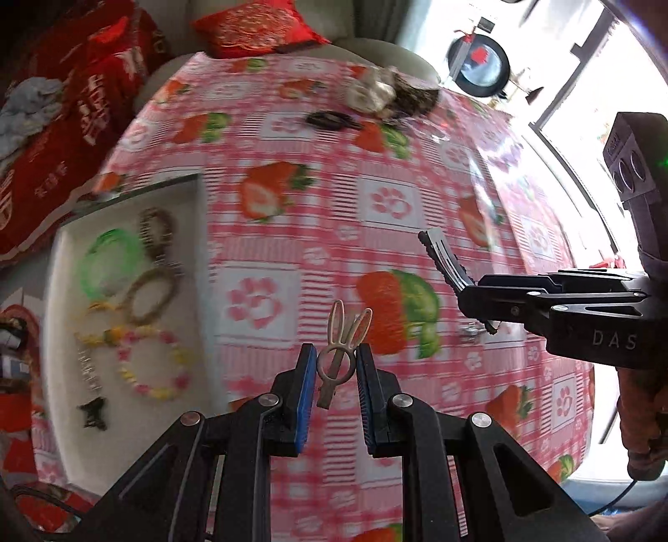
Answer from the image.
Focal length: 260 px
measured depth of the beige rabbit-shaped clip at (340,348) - 12.9 cm
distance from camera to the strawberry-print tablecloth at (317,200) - 25.5 cm
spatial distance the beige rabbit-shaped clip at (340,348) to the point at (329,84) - 45.2 cm
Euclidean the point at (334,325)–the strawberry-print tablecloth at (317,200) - 15.6 cm
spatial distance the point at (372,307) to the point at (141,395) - 22.2 cm
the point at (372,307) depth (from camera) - 22.4 cm
